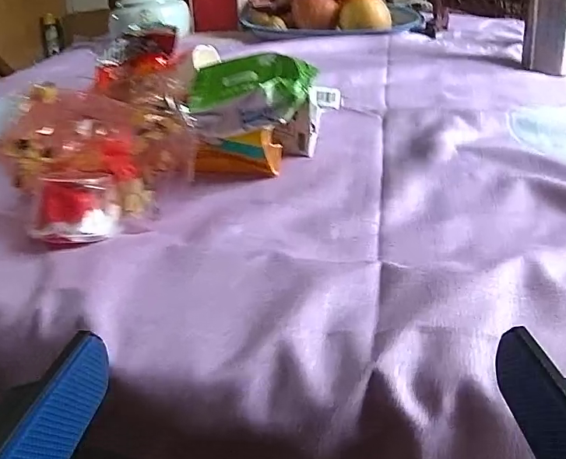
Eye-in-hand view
The depth of the spot at (110, 331) is 180 mm.
Between the spot at (219, 16) and the spot at (553, 12), the object deeper in the scene is the spot at (219, 16).
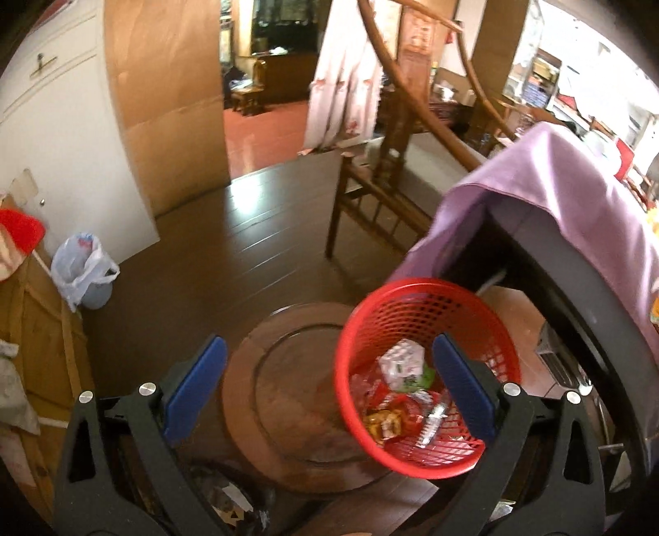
The depth of the spot at (462, 111) is 1760 mm.
Between the spot at (310, 393) and the spot at (452, 90), the object deeper in the scene is the spot at (452, 90).
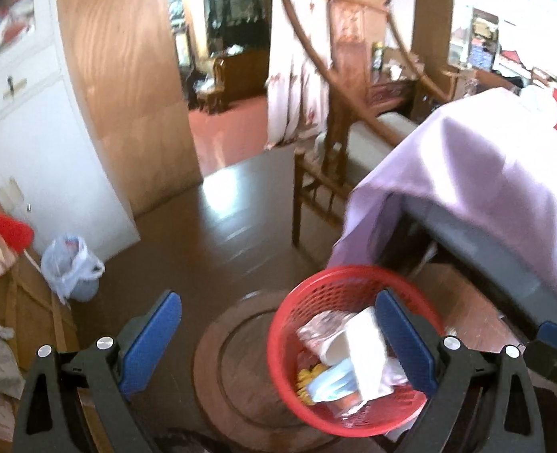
The depth of the spot at (297, 50) is 1415 mm.
Between the spot at (294, 246) and the spot at (303, 350), the object deeper in the scene is the spot at (294, 246).
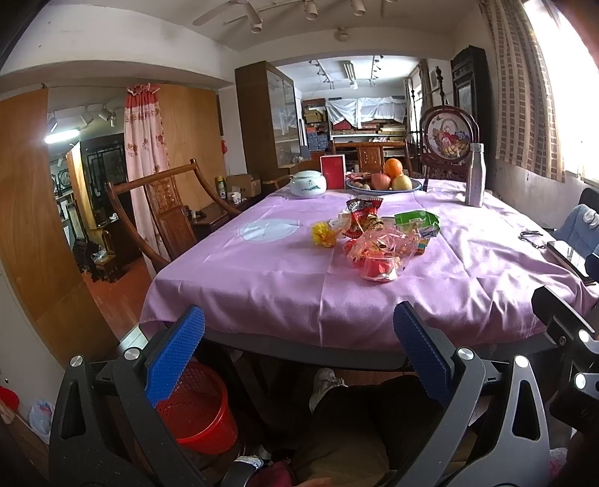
The depth of the spot at (196, 208) is 2270 mm.
Between the spot at (152, 190) and the spot at (333, 79), the object deeper in the scene is the spot at (333, 79).
